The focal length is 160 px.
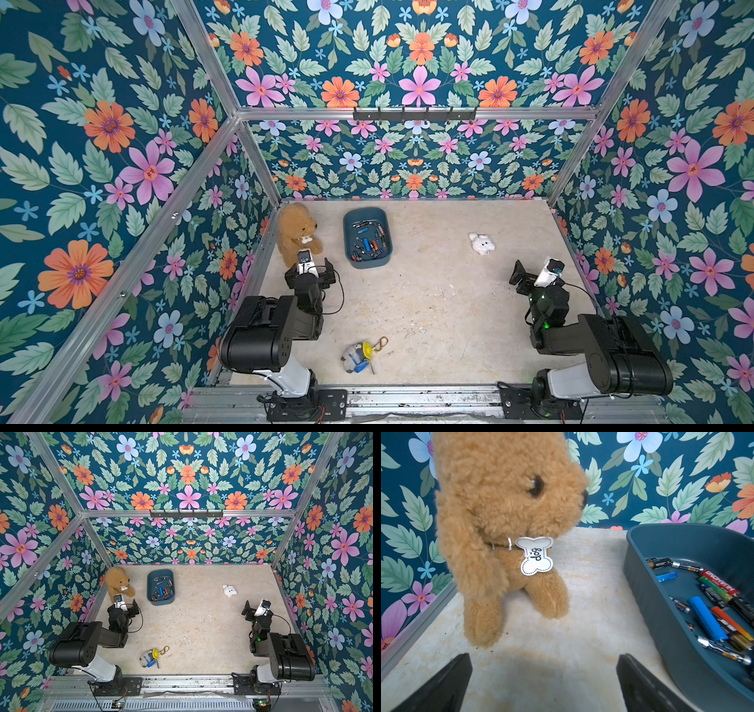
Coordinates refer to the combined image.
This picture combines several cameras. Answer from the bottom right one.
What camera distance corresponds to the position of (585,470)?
0.380m

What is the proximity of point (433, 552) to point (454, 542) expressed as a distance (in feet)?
0.846

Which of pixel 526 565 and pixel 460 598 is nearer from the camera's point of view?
pixel 526 565

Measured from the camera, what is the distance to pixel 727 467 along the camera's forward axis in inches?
14.06

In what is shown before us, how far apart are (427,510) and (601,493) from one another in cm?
38.1

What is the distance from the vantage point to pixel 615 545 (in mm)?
382

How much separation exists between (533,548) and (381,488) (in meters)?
0.252

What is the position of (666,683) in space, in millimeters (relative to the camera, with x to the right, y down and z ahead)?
(99, 105, 171)

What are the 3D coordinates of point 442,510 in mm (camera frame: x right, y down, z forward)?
(-94, -44, 108)

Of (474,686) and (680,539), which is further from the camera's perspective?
(680,539)

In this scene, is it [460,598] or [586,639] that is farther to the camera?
[460,598]

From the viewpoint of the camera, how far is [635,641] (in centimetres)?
20.3

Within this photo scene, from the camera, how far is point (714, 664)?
128 millimetres

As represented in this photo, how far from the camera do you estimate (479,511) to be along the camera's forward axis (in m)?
0.118

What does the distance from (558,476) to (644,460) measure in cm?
32.7

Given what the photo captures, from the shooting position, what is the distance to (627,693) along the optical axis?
0.302 feet

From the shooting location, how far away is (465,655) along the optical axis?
0.087 meters
